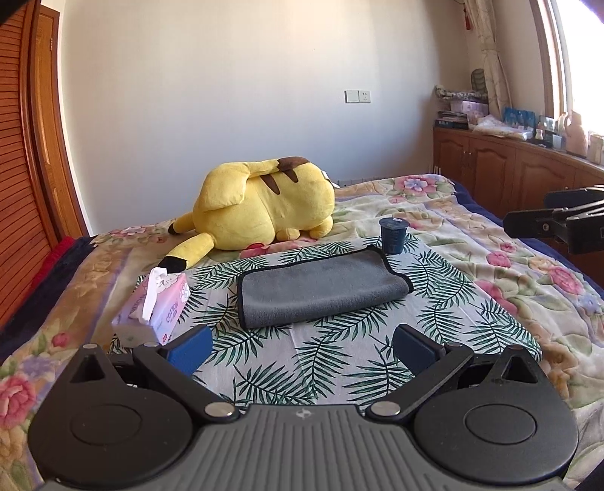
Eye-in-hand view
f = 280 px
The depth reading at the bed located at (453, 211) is 86 centimetres.
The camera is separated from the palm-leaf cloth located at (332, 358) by 36 centimetres.
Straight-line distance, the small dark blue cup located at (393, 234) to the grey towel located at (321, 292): 22 centimetres.
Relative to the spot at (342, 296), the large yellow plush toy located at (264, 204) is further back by 25 centimetres.
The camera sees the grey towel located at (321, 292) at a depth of 47 centimetres.
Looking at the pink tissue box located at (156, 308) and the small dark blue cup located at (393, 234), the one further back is the small dark blue cup.
